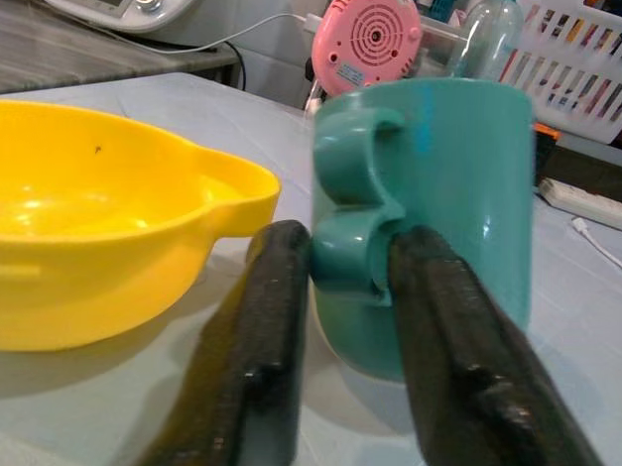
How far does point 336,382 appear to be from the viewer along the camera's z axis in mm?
148

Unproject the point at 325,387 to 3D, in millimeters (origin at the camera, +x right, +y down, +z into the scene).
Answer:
(5, 55, 145)

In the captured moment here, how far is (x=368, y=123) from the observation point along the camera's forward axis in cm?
10.0

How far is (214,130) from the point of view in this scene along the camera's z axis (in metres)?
0.388

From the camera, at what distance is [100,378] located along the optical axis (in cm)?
12.5

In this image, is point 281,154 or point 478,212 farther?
point 281,154

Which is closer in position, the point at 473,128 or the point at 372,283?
the point at 372,283

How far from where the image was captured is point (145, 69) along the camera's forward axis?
0.533 metres

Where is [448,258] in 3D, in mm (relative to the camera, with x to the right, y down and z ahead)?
(28, 5, 81)

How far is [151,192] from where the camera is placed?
194 mm

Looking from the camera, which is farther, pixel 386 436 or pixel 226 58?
pixel 226 58

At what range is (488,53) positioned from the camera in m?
0.507

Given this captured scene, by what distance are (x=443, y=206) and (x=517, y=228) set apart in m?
0.027

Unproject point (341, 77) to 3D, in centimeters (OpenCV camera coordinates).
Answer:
(4.0, -20.0, 51.6)

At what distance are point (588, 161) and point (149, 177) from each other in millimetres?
631

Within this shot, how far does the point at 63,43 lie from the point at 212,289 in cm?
51.1

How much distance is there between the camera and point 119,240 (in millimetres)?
97

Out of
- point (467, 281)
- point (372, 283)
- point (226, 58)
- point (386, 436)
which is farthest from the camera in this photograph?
point (226, 58)

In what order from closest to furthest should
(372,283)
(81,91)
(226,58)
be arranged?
(372,283), (81,91), (226,58)

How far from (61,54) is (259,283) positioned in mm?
527

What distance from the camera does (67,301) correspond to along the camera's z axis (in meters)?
0.101

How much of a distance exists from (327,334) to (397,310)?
0.062 metres

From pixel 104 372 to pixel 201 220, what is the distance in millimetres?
62
